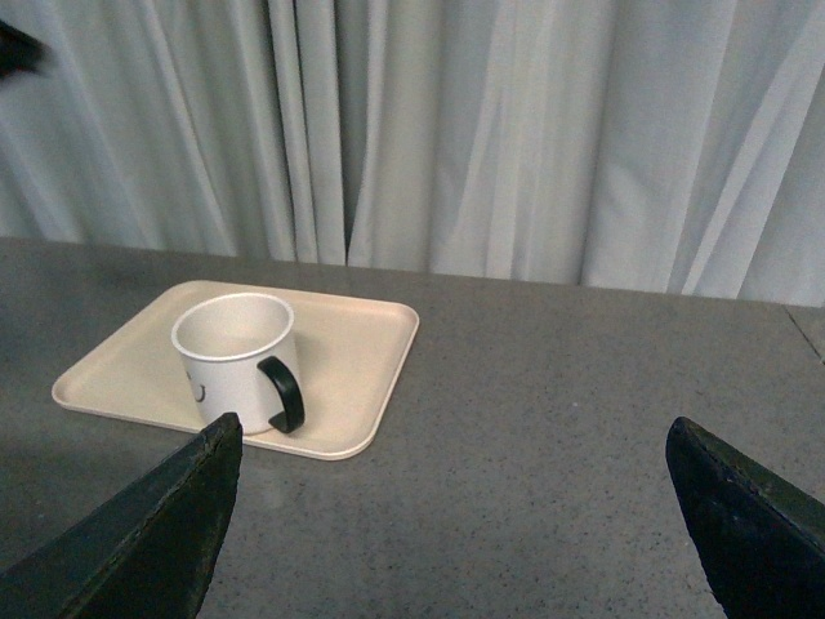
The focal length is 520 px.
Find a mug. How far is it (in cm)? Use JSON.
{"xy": [233, 341], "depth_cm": 46.3}
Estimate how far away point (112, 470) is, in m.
0.400
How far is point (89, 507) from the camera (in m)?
0.371
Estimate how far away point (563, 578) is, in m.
0.323
